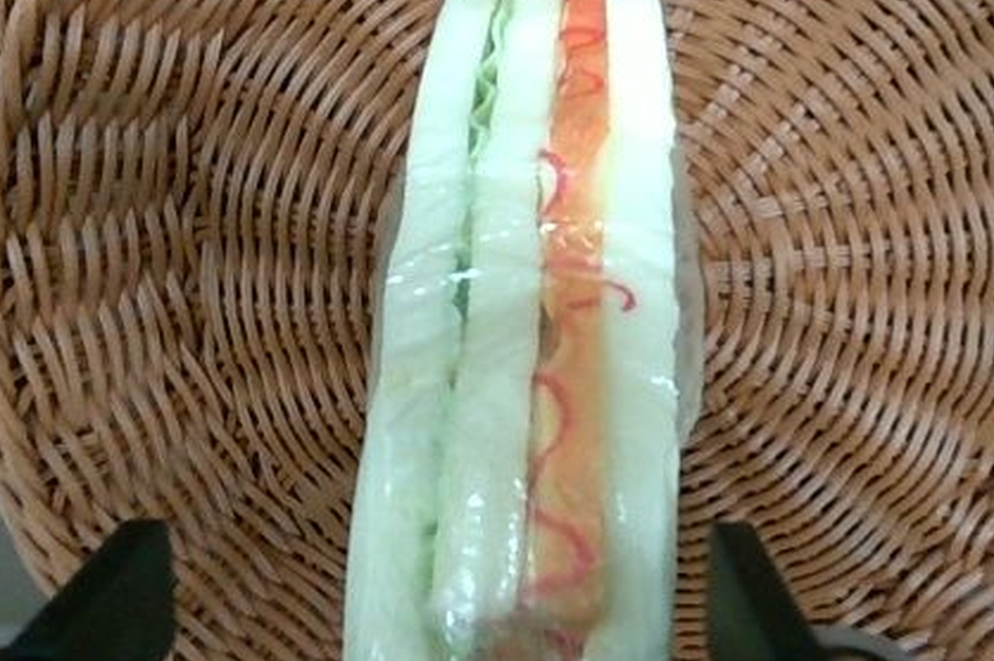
Question: i need to know: does the sandwich near column 533, row 350 go farther from the camera or closer to the camera when it's moved to the basket near column 935, row 253? Return JSON.
Answer: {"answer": "farther"}

Question: In the photo, which way is away from the sandwich near column 533, row 350 for the gripper, vertically speaking? Return JSON.
Answer: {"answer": "down"}

Question: Which way do you shift the gripper sideways to widen the gap between it and the basket near column 935, row 253? Return JSON.
Answer: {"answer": "left"}

Question: Taking the sandwich near column 533, row 350 as the fixed target, in which direction, right or left, must the basket near column 935, row 253 travel within the frame? Return JSON.
Answer: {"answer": "left"}

